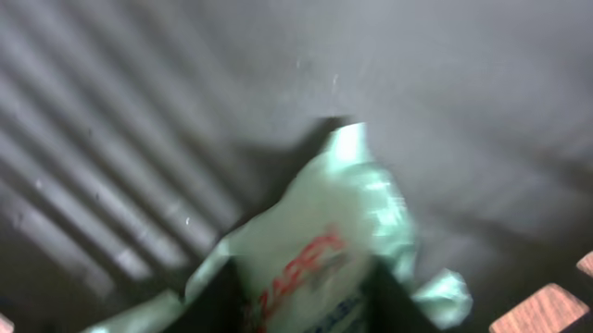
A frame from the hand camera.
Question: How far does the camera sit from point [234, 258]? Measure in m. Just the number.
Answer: 0.085

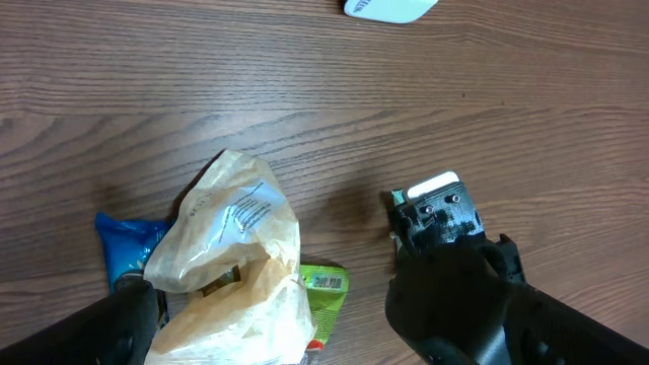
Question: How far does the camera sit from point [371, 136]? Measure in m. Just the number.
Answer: 0.355

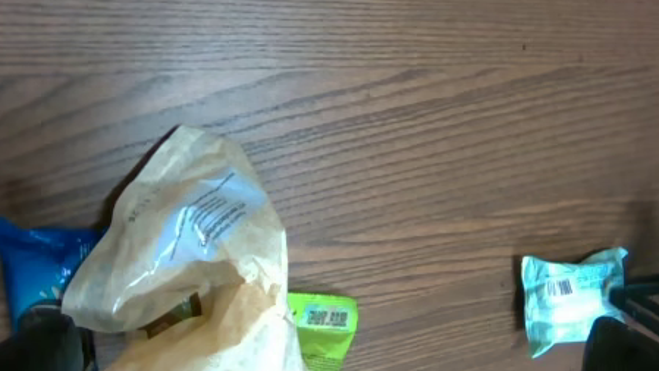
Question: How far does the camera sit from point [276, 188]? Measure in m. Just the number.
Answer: 0.326

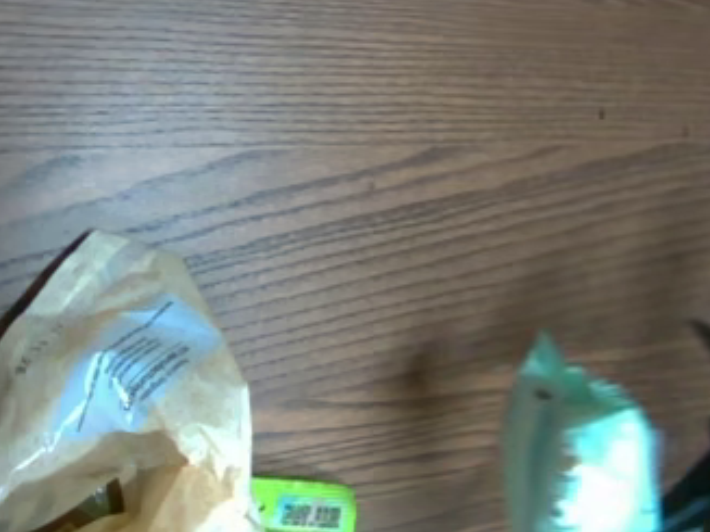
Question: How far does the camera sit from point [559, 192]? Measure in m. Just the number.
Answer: 0.403

